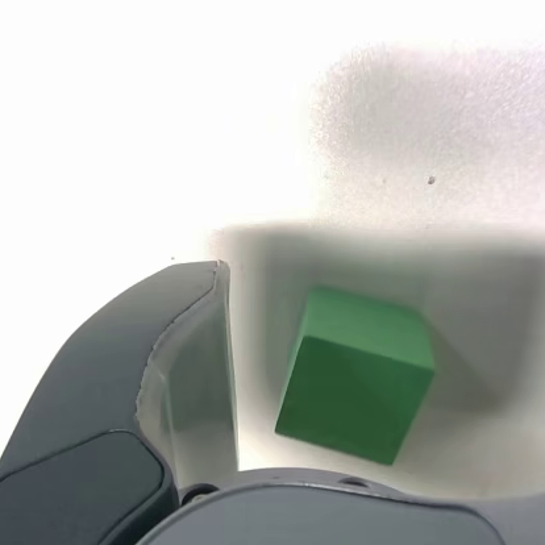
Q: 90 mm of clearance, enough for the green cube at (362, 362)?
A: yes
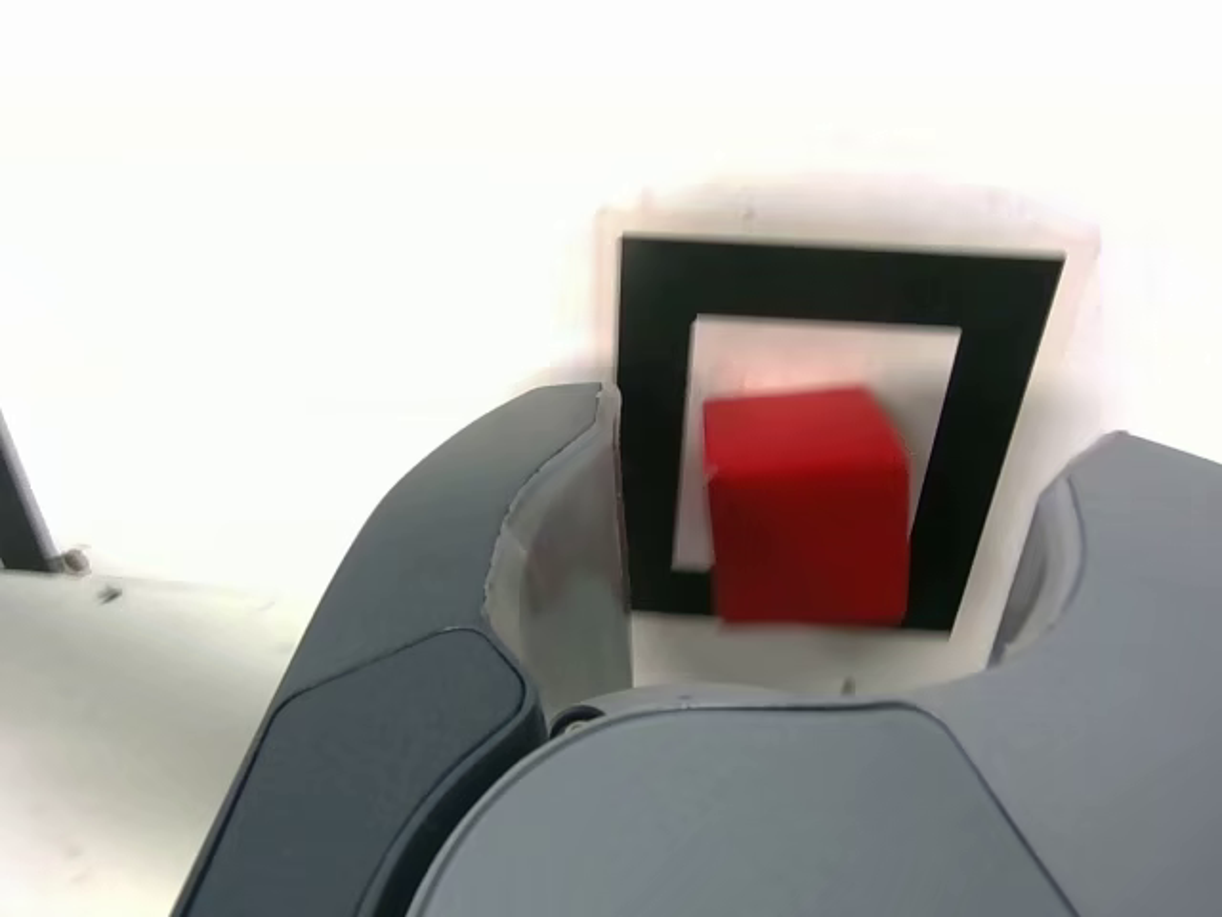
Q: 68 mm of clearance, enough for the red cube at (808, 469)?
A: yes
